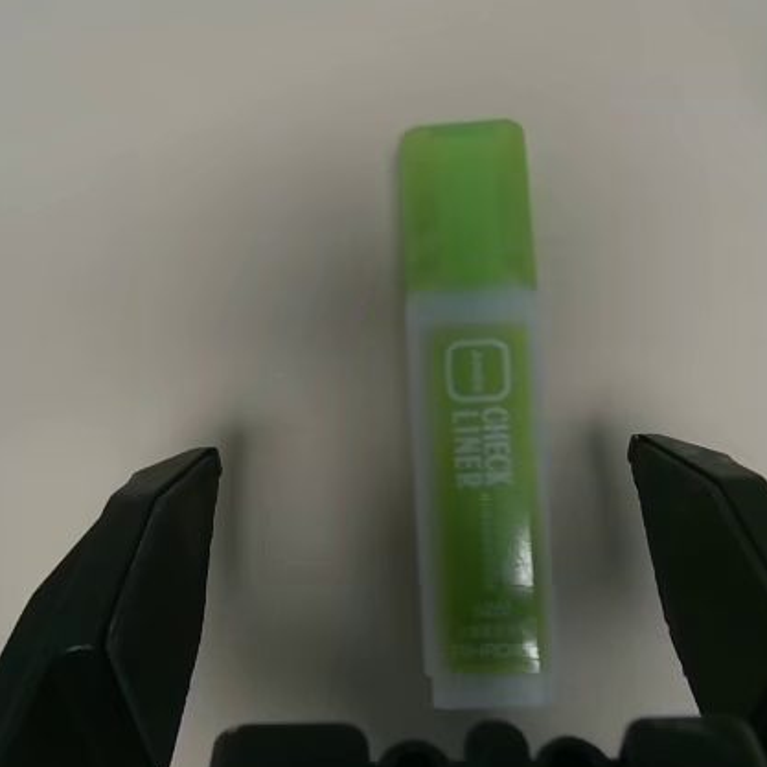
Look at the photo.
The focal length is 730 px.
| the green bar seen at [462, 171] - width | 2.5 centimetres. |
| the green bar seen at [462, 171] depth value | 14.1 centimetres. |
